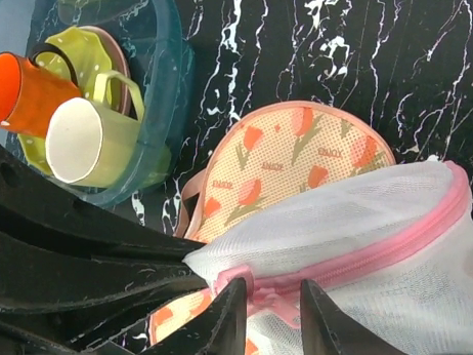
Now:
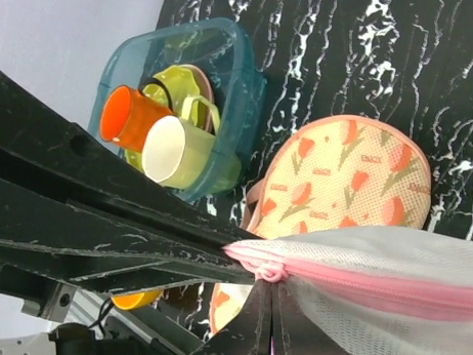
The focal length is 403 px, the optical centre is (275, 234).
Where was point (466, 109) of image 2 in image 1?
[431, 96]
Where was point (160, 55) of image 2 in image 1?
[51, 12]
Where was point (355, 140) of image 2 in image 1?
[311, 130]
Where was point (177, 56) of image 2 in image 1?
[75, 15]
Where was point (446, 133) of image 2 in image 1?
[411, 123]
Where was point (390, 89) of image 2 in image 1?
[345, 70]
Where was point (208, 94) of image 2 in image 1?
[122, 66]
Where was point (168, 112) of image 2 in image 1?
[72, 87]
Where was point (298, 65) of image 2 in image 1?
[232, 34]
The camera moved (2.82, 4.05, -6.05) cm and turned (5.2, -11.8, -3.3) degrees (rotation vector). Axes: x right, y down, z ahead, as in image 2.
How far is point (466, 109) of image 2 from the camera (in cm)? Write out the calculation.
Match in image 1: (431, 96)
Lens distortion: small
Without the rotation = (431, 96) rotated by (-5.2, 11.8, 3.3) degrees = (538, 135)
Parallax in x = 538 - 466 = 72 px
Pixels from centre = 538 - 275 = 263 px
Depth = (focal length * move right - pixels from centre * move ahead) / parallax = (403 * 2.82 - 263 * (-6.05)) / 72 = (1136.46 - (-1591.15)) / 72 = 2727.61 / 72 = 37.9 cm
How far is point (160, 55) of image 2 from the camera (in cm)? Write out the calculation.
Match in image 1: (51, 12)
Lens distortion: small
Without the rotation = (51, 12) rotated by (-5.2, 11.8, 3.3) degrees = (167, 64)
Parallax in y = 64 - 55 = 9 px, too small to triangulate
Depth: about 74.6 cm
